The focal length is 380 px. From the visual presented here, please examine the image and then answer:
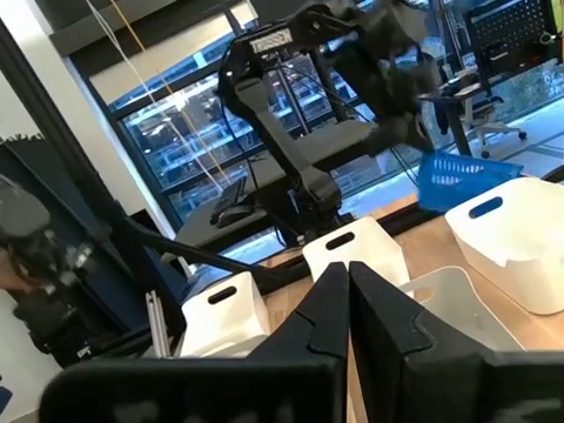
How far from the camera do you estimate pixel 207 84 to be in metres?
3.448

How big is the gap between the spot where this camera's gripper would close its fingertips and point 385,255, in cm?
44.4

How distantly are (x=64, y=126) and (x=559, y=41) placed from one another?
2.498 m

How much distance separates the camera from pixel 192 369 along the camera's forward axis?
35 mm

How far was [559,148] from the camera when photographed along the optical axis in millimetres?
2705

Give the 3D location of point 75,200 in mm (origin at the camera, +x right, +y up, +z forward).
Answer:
(-1558, 85, 3004)

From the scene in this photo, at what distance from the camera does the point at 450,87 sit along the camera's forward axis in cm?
250.5

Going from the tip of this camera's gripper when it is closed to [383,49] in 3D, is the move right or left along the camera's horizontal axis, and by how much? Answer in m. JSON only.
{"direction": "right", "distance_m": 0.123}

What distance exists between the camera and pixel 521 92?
10.986 ft

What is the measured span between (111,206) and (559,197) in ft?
2.409

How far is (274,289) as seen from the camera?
78.2 centimetres

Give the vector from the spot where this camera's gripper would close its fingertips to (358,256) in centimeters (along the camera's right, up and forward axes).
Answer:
(10.8, -5.6, 51.0)

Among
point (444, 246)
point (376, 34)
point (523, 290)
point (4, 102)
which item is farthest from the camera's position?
point (4, 102)

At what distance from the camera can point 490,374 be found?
34 millimetres

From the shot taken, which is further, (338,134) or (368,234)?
(338,134)

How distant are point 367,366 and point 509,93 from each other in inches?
159.48

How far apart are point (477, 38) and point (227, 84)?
77.39 inches

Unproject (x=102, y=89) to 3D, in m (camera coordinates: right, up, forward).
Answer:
(-1.572, 1.075, 3.468)

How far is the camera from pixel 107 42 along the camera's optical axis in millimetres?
3343

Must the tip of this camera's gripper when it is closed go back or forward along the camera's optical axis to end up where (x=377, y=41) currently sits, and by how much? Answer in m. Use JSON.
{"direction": "forward", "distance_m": 0.408}

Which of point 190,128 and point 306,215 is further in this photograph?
point 190,128

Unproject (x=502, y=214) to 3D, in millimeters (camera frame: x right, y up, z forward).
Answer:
(339, -5, 556)

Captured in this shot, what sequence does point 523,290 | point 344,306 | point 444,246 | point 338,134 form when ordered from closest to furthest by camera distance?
point 344,306
point 523,290
point 444,246
point 338,134

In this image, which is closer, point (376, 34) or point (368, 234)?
point (376, 34)

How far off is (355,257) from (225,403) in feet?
1.975

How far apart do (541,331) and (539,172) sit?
2.664 m

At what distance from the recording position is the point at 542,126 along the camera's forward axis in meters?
3.261
